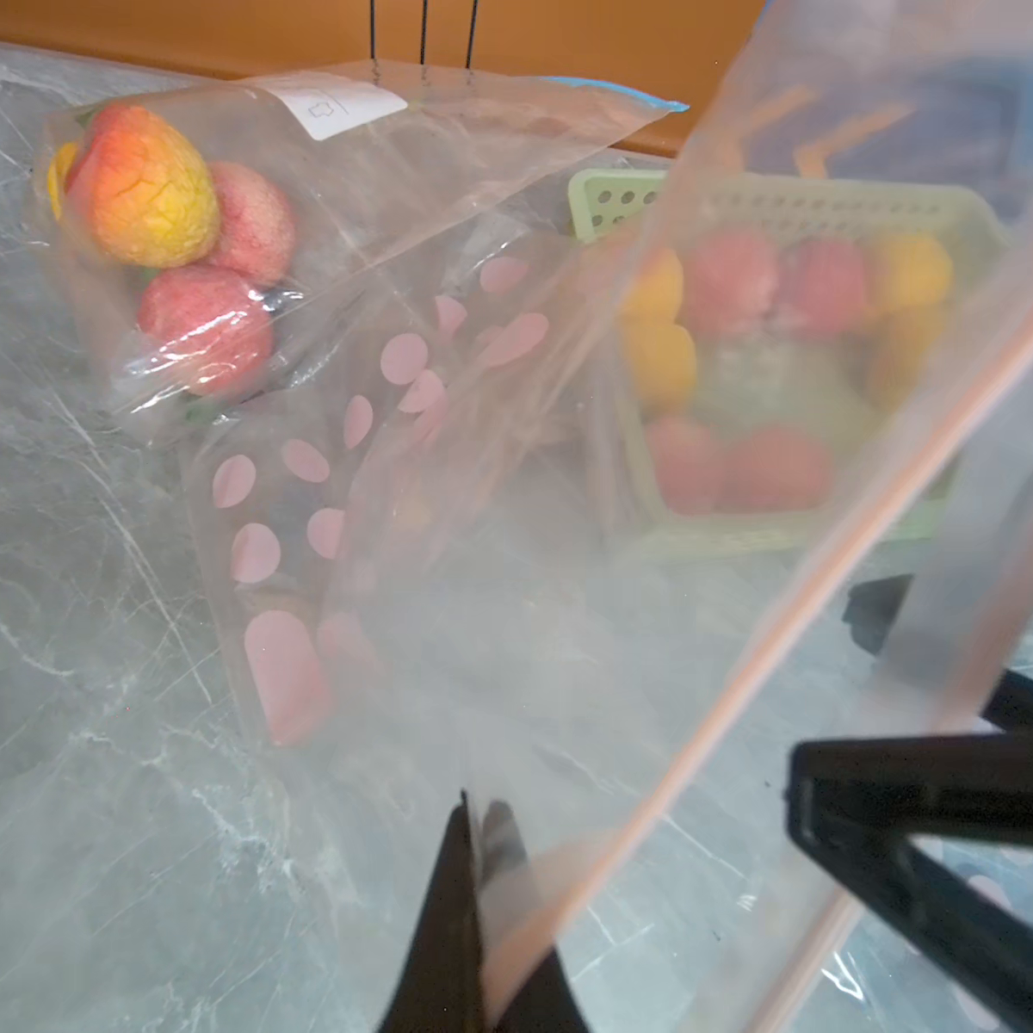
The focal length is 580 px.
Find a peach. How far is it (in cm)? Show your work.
Pixel: (139, 181)
Edges: (86, 225), (198, 153)
Size in the image = √((198 − 86)² + (225 − 153)²) = 133 px
Actual size ≈ 5.8 cm
Depth = focal length × actual size / size in the image = 580 × 5.8 / 133 = 25.3 cm
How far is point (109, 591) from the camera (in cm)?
28.9
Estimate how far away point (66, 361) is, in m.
0.330
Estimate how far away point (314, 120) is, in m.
0.270
